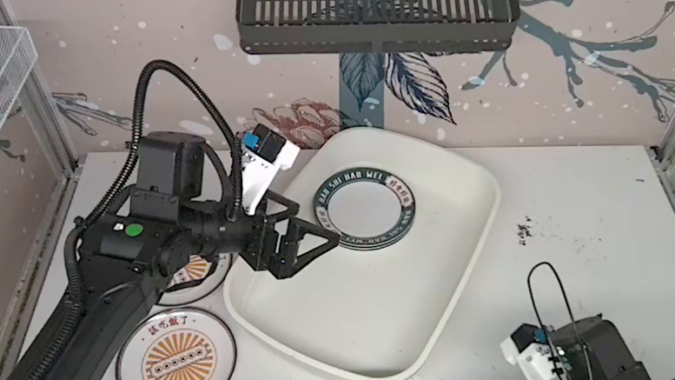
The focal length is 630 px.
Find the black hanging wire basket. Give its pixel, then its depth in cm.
(318, 11), 106.9 cm
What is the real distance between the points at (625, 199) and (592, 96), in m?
0.20
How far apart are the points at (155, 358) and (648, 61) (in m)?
0.97
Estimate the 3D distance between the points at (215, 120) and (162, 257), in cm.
17.4
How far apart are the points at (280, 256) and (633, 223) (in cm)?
75.1
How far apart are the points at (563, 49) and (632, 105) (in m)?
0.21
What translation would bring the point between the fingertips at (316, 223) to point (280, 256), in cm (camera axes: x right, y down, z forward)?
-3.6, 3.3, -8.7
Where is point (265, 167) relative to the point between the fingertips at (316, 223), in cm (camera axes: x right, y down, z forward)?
-5.3, -6.1, -7.9
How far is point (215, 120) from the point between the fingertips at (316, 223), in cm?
17.6
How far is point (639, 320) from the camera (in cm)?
100.0
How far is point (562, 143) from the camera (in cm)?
125.5
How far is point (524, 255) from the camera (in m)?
1.09
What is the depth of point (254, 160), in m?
0.67
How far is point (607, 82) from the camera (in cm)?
115.9
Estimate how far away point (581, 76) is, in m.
1.15
